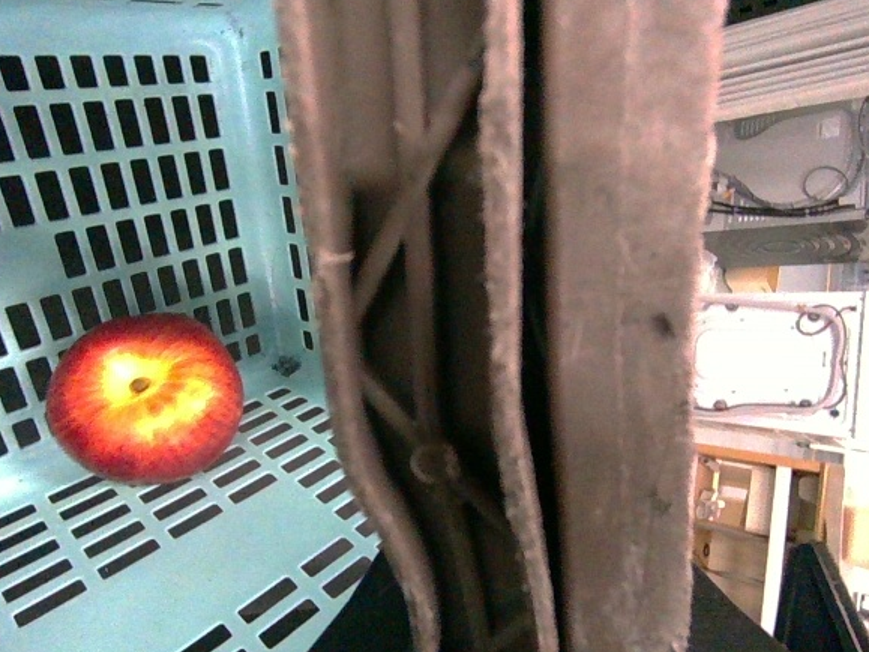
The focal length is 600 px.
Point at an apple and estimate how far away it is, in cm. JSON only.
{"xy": [146, 392], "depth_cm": 23.1}
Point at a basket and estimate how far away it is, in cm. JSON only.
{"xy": [135, 178], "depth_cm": 27.8}
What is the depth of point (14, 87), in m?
0.24
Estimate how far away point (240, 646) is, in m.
0.21
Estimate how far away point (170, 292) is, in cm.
30.4
